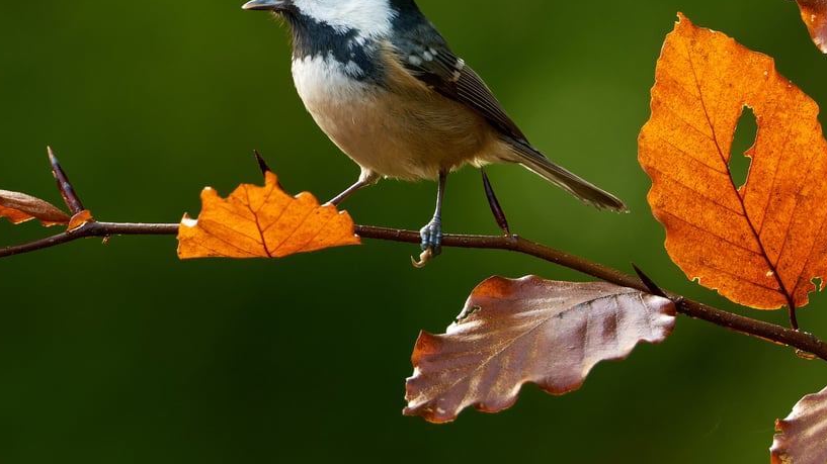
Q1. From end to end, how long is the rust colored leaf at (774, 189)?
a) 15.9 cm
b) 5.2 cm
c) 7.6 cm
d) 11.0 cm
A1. c

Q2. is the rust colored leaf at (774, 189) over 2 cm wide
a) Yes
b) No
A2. a

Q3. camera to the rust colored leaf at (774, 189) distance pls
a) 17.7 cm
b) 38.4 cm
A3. b

